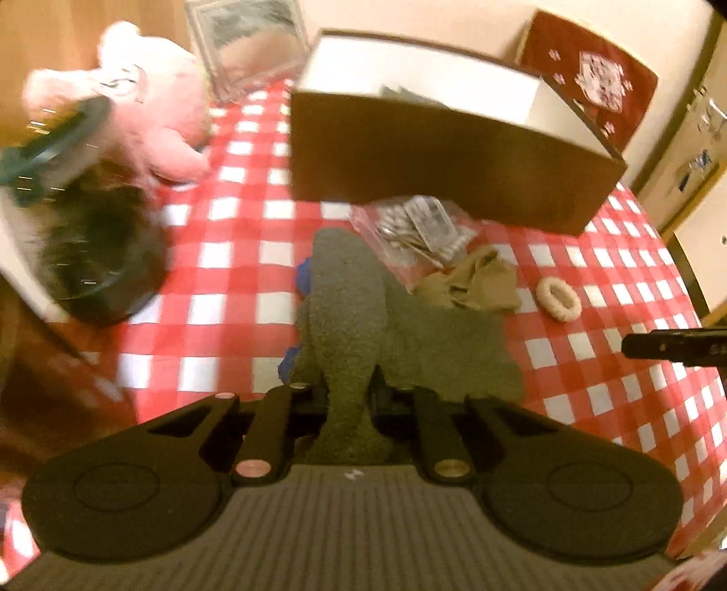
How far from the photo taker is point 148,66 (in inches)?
9.17

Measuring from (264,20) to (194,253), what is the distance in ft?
1.367

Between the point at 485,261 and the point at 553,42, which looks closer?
the point at 485,261

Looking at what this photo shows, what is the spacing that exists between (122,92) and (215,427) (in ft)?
1.041

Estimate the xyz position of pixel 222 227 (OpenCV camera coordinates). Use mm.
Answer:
(-122, -57, 296)

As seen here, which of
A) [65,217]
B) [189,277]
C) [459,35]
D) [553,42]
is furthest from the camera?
[459,35]

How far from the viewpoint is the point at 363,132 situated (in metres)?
0.258

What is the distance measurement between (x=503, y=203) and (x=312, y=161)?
0.635ft

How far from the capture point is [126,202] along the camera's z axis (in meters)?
0.187

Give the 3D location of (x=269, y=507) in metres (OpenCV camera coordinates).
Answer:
(-0.015, 0.038, 0.049)

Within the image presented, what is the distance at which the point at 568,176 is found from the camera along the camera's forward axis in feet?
0.893

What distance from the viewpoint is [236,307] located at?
0.254m

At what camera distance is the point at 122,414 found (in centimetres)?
17.1

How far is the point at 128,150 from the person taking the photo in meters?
0.184

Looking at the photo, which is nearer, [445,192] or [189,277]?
[189,277]

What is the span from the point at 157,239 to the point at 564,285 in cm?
36.0

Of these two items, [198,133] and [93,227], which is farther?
[198,133]

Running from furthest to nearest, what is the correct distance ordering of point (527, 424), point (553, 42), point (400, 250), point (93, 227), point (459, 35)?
point (459, 35) > point (553, 42) > point (400, 250) > point (93, 227) > point (527, 424)

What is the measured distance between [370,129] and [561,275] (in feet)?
0.795

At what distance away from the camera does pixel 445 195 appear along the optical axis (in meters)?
0.311

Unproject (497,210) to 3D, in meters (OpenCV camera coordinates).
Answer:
(0.149, -0.082, 0.322)

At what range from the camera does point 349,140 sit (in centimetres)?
26.4

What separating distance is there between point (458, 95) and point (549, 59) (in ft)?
0.560
